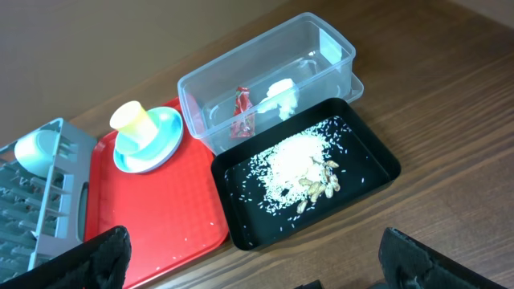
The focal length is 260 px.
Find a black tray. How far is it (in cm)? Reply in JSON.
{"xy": [368, 171], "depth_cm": 41.2}
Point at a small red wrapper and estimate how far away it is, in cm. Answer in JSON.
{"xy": [243, 127], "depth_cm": 45.9}
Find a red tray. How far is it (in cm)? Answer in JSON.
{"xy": [161, 201], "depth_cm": 51.0}
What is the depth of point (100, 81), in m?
0.760
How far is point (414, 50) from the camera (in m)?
0.514
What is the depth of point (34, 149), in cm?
55.2
